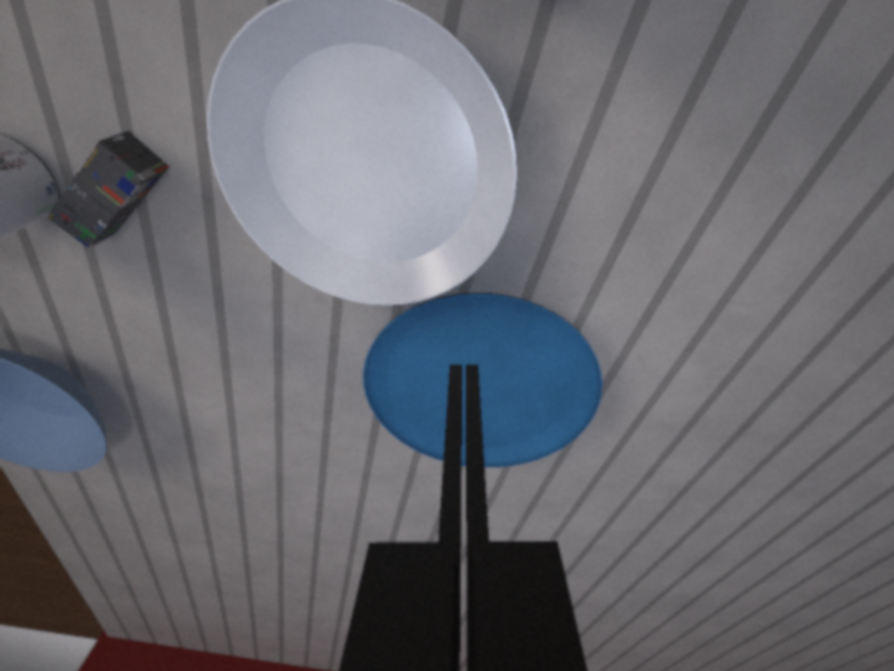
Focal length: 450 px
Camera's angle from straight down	38°
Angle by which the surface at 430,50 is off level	40°
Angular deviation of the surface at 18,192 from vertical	0°
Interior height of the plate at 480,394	1 cm
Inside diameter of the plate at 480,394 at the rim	18 cm
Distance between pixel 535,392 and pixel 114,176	30 cm
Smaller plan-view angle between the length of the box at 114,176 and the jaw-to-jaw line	39°
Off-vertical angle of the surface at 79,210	90°
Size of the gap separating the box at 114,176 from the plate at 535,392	16 cm
